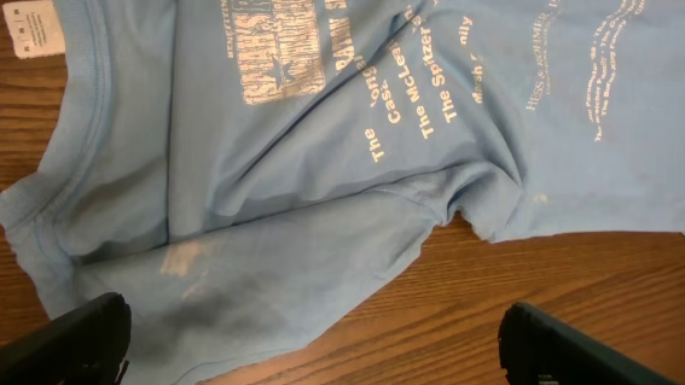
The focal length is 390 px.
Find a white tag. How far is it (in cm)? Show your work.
Location: (33, 25)
Edge pixels: (29, 0), (39, 56)
Size in pixels = √((39 - 29)² + (56 - 0)²) = 57 px
Physical size ≈ 2.7 cm
Depth = focal length × physical size / size in pixels = 390 × 2.7 / 57 = 18.5 cm
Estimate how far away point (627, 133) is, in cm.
30.8
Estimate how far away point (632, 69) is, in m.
0.303
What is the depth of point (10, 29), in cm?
19.1
